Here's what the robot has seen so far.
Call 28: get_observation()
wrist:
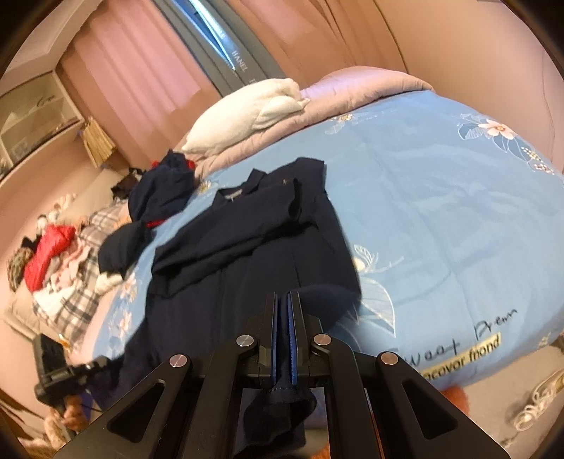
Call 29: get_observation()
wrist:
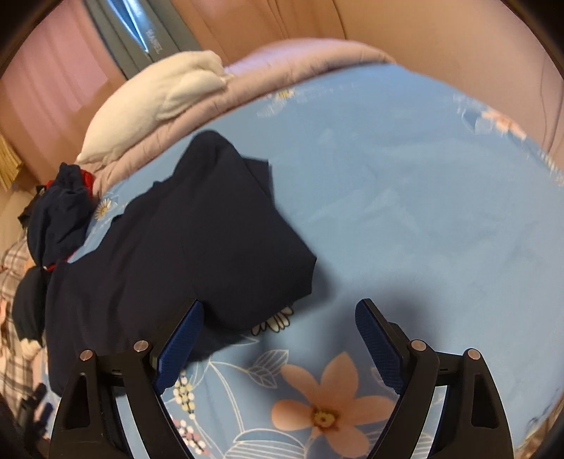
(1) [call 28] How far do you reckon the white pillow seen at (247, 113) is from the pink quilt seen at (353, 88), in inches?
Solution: 15.5
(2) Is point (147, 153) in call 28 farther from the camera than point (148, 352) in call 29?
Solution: Yes
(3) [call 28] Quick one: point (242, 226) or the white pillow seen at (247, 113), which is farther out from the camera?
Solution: white pillow seen at (247, 113)
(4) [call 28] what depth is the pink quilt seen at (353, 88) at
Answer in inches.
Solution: 23.8
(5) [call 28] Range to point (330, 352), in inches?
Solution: 2.8
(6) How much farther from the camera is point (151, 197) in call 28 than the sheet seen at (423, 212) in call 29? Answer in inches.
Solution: 23.2
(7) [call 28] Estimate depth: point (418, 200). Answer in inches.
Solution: 10.4
